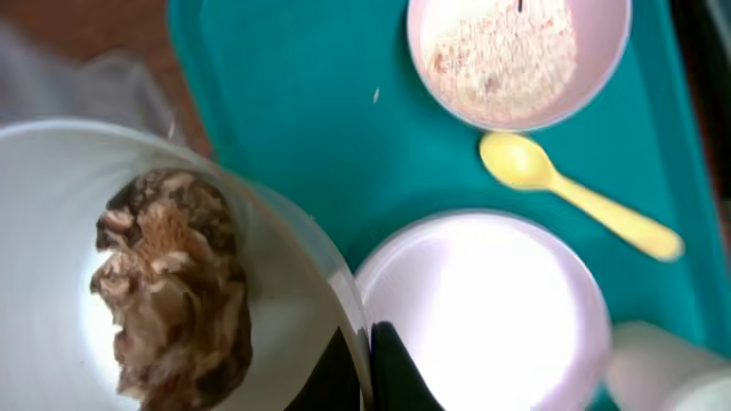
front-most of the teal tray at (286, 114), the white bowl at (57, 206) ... The white bowl
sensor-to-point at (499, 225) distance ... 10in
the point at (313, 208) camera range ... 11in
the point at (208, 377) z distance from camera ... 5in
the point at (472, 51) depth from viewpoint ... 9in
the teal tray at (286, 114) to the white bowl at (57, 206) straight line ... 7in
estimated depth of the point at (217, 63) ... 10in
